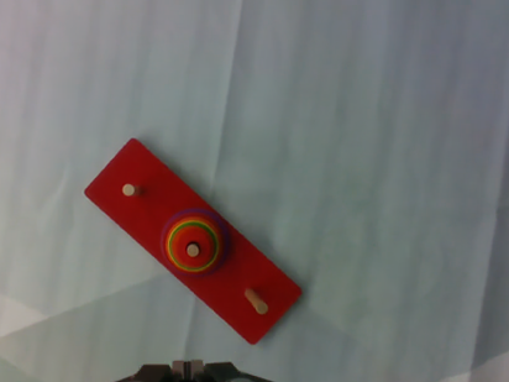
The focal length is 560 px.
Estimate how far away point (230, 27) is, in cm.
42.9
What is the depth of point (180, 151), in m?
0.434
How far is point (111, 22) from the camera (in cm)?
42.8
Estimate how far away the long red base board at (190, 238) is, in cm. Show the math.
True span ≈ 17.8 cm
Edges: (107, 164), (278, 318)
Apparent span = sqrt((278 - 107)^2 + (318 - 164)^2) = 230 px
Distance = focal length * true span / apparent span = 560 * 17.8 / 230 = 43.3 cm
